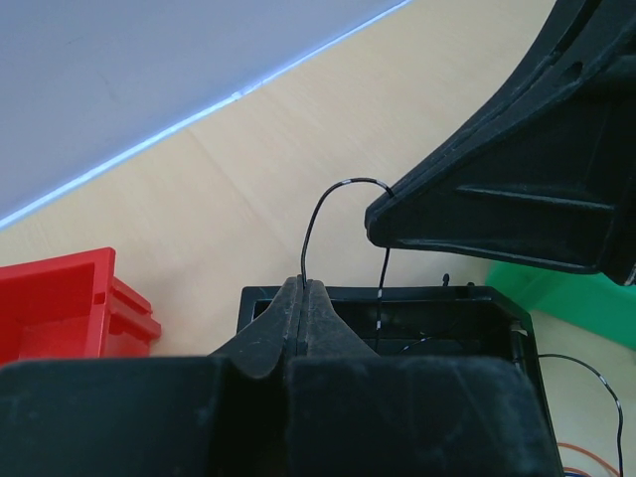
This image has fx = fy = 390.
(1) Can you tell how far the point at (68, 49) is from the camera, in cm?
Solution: 29.3
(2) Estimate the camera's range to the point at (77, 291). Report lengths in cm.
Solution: 26.0
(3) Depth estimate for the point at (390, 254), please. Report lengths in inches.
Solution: 12.2
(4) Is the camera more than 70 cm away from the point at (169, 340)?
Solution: No
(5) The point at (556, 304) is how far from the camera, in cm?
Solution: 25.9
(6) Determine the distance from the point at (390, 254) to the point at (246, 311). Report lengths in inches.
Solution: 5.4
